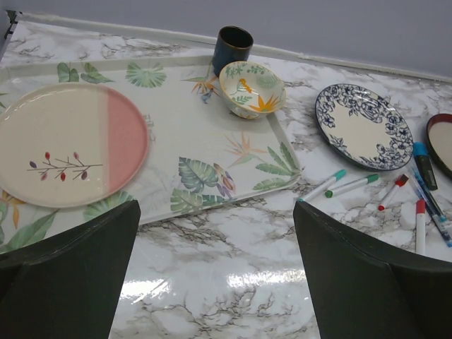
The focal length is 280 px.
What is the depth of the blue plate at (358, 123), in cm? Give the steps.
Physical size ≈ 21.4 cm
Edge pixels: (318, 96), (410, 159)
Size in the image = sqrt((410 - 318)^2 + (159 - 96)^2) = 112 px
Distance = focal length * physical size / size in the image = 280 * 21.4 / 112 = 53.5 cm
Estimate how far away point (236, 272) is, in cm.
37.6
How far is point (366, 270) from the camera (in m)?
0.073
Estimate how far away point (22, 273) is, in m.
0.066
